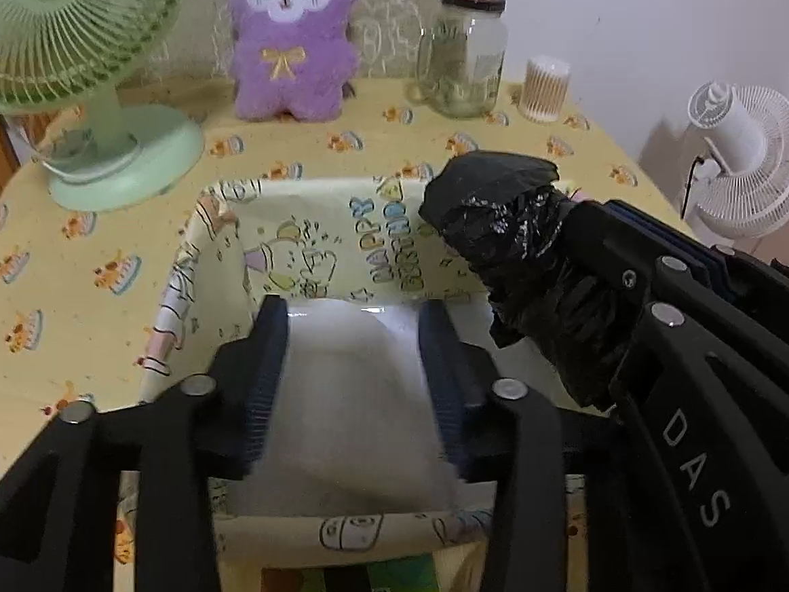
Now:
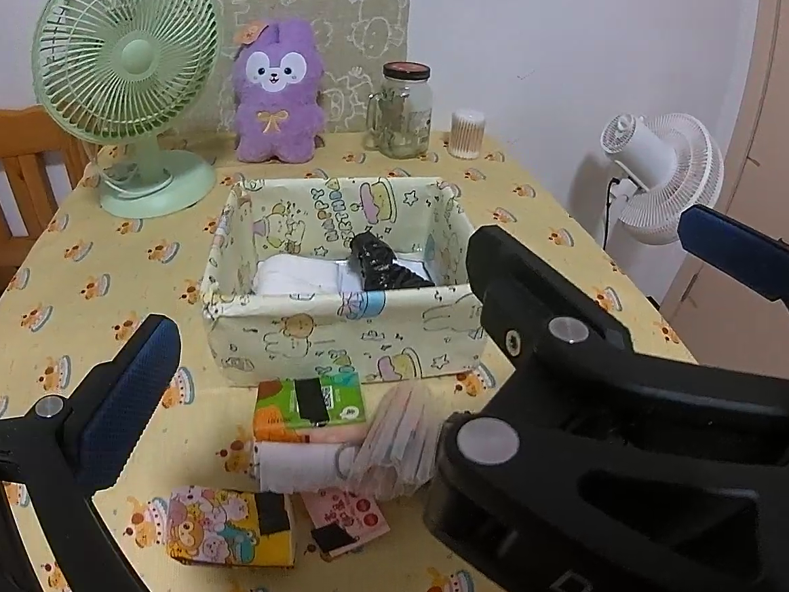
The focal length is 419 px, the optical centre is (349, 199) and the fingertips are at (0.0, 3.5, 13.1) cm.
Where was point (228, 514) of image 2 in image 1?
out of view
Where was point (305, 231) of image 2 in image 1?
[336, 267]
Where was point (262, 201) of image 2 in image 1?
[259, 219]
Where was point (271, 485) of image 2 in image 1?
out of view
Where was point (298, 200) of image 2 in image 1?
[324, 219]
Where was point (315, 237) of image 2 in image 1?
[352, 276]
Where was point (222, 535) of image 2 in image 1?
out of view
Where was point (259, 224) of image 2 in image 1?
[254, 254]
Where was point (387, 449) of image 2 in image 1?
out of view
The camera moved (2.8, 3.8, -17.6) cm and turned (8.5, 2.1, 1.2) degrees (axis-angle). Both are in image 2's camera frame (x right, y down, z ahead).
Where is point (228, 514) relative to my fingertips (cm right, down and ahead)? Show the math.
Match in image 1: out of view, so can't triangulate
Depth ~ 18.2 cm
Right of the camera ~ -7.0 cm
Down from the camera ~ 18.1 cm
Offset = (right, down, depth) - fingertips = (-7.0, 18.1, 18.2) - (0.0, 3.5, 13.1) = (-7.0, 14.6, 5.1) cm
Between the fingers? no
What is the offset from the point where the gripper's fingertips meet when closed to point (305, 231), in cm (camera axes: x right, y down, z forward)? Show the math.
Match in image 1: (336, 267)
Lens distortion: small
Corrected for the turn = (336, 267) rotated by (-8.5, -2.1, -1.2) degrees = (322, 333)
Disparity in y = 333 - 231 = 102 px
Pixels from centre = 333 - 199 = 134 px
Depth = (focal length * move down - pixels from centre * move ahead) / disparity = (419 * 3.8 - 134 * (-17.6)) / 102 = (1592.2 - (-2358.4)) / 102 = 3950.6 / 102 = 38.7 cm
Right of the camera = (x - centre x) * depth / focal length = (305 - 349) * 38.7 / 419 = -4.1 cm
Down from the camera = (y - centre y) * depth / focal length = (231 - 199) * 38.7 / 419 = 3.0 cm
Offset = (right, down, depth) - fingertips = (-4.1, 3.0, 38.7) - (0.0, 3.5, 13.1) = (-4.1, -0.5, 25.6) cm
Between the fingers? no
